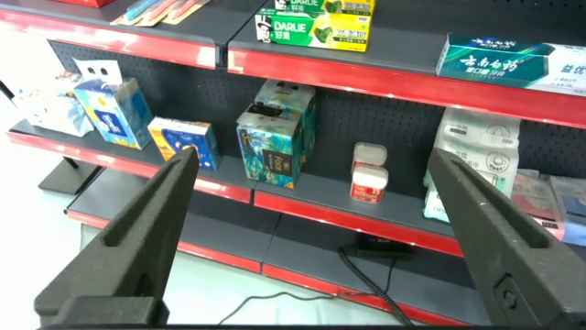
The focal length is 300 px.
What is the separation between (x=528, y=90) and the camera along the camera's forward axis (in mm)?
406

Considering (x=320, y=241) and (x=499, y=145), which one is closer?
(x=499, y=145)

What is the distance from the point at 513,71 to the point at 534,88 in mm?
39

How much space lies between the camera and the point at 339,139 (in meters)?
0.904

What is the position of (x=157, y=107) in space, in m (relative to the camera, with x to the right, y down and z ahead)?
(-0.460, -0.220, 1.031)

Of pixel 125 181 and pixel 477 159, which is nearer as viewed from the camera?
pixel 477 159

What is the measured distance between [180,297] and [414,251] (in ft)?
2.819

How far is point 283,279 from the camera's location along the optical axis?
42.05 inches

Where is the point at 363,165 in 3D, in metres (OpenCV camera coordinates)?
(0.181, -0.016, 0.761)

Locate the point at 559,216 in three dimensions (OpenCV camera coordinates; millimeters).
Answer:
(620, 102, 697)

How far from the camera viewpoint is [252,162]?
76.6cm

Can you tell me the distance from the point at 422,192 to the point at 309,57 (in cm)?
49.8

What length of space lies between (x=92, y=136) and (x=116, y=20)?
56.0 cm

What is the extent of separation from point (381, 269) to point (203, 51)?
34.41 inches

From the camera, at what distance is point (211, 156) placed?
32.04 inches

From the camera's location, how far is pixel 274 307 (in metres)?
1.068

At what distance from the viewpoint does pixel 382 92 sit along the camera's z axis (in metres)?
0.455

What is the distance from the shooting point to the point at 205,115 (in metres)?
1.001

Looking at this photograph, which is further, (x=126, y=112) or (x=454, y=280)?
(x=454, y=280)

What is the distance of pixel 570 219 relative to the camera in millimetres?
689

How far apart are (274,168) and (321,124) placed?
257mm

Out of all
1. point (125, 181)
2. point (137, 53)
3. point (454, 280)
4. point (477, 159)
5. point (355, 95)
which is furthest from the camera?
point (125, 181)

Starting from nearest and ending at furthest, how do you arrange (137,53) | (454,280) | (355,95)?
(137,53) → (355,95) → (454,280)
